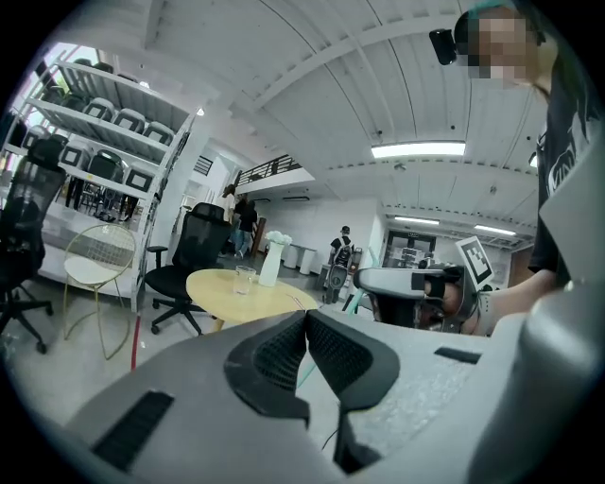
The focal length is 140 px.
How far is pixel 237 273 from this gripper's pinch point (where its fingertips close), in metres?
0.497

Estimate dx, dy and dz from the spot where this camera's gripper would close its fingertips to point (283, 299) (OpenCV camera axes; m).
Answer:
(-0.104, 0.215, 0.507)

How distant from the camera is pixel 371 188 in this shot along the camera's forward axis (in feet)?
10.729

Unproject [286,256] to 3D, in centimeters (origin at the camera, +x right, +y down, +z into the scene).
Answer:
(-55.3, 52.6, 449.8)

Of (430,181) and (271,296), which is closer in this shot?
(271,296)

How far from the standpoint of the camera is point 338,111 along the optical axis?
1543 mm

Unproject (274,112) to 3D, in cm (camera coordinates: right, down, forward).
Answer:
(-47.3, -203.2, 180.9)

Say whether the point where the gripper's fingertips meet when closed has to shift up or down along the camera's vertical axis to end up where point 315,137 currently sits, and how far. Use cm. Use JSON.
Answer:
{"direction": "up", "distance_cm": 187.3}

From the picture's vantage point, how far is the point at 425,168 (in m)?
1.893

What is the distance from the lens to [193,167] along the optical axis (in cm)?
131.3

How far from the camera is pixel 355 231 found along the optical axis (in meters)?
3.640

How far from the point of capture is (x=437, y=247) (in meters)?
3.494

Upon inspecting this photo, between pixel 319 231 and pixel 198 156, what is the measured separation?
3.521m

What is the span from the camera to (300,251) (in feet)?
14.737

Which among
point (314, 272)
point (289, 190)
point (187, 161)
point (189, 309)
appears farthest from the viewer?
point (289, 190)

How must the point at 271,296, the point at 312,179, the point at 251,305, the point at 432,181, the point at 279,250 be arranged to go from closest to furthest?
the point at 251,305, the point at 271,296, the point at 279,250, the point at 432,181, the point at 312,179

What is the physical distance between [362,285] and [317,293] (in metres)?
3.447

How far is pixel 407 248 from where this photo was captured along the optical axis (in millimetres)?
4049

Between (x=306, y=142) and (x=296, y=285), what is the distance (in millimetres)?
3013

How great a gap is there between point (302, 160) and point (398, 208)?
10.116 feet

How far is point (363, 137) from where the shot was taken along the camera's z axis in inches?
74.16

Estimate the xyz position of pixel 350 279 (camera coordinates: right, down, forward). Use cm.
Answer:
(115.3, 98.6, 342.8)

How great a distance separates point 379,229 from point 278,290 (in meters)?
4.012

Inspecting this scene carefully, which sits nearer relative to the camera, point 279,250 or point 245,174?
point 279,250

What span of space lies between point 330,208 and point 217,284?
4099 millimetres

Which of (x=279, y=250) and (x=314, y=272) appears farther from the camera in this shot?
(x=314, y=272)

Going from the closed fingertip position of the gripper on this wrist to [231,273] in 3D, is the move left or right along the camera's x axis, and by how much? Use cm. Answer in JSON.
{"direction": "left", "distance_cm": 42.8}
